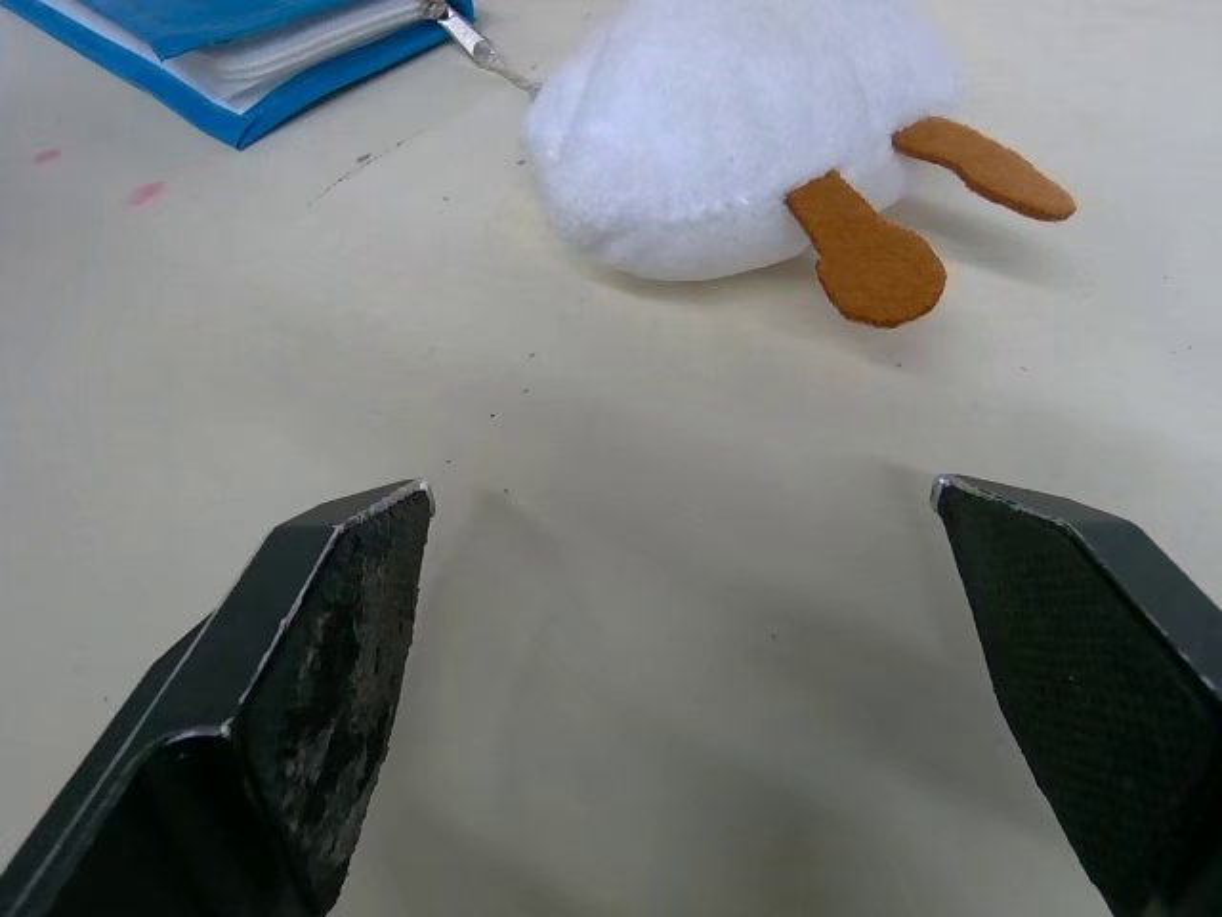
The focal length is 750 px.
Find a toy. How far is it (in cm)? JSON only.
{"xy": [734, 125], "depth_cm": 13.5}
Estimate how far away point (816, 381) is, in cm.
14.2
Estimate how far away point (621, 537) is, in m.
0.123
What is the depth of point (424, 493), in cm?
9.8
